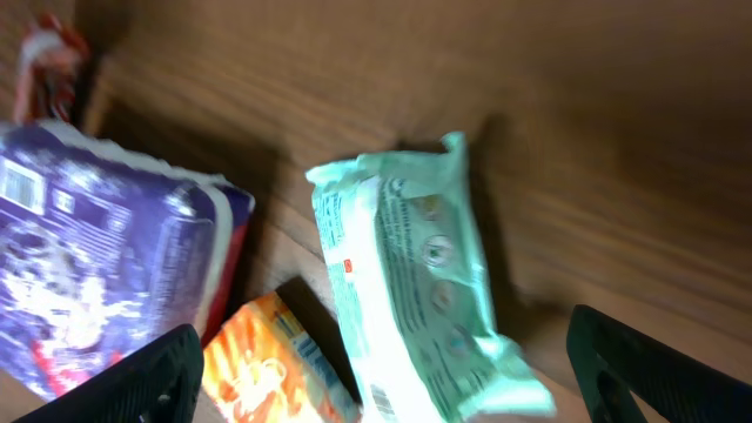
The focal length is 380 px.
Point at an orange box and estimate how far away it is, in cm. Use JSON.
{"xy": [270, 382], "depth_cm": 16.7}
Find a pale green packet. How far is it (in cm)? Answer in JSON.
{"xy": [442, 371], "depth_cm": 13.6}
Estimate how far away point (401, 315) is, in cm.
13.4
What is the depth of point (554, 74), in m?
0.15
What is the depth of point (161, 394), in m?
0.08
